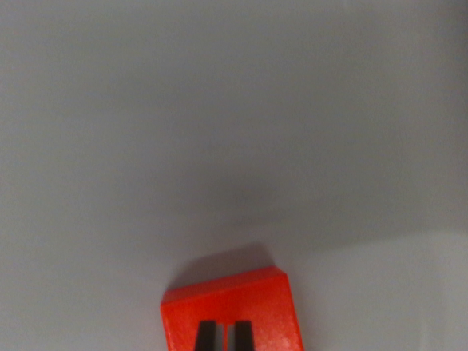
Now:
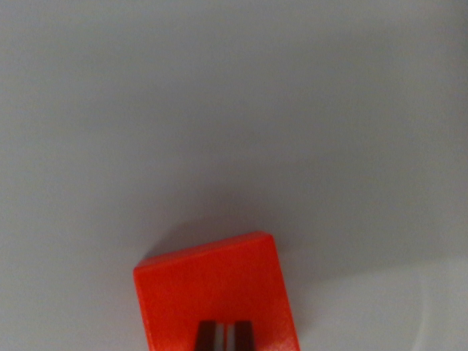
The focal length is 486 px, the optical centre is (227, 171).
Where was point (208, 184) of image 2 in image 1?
[226, 222]
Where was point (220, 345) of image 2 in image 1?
on the gripper
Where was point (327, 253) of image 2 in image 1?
[334, 286]
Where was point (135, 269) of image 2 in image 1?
[161, 303]
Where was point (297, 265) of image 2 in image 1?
[306, 297]
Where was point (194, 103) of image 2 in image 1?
[214, 148]
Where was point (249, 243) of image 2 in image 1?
[265, 281]
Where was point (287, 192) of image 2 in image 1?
[298, 230]
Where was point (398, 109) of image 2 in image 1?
[400, 155]
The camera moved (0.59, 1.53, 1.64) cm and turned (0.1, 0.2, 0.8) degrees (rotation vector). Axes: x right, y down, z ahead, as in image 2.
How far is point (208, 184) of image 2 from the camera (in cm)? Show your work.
Same point in image 1: (226, 222)
Lens distortion: small
Corrected for the turn = (226, 222) rotated by (-0.1, -0.2, -0.8) degrees = (225, 223)
Disparity in y = 223 - 184 = 39 px
Pixels from centre = 223 - 171 = 52 px
Depth = (focal length · move down - pixels from centre · move ahead) / disparity = (486 · 1.53 - 52 · 1.64) / 39 = (743.58 - 85.28) / 39 = 658.3 / 39 = 16.9 cm
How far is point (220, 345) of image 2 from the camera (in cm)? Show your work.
Same point in image 1: it moves with the camera, so can't triangulate
Estimated depth ≈ 13.0 cm
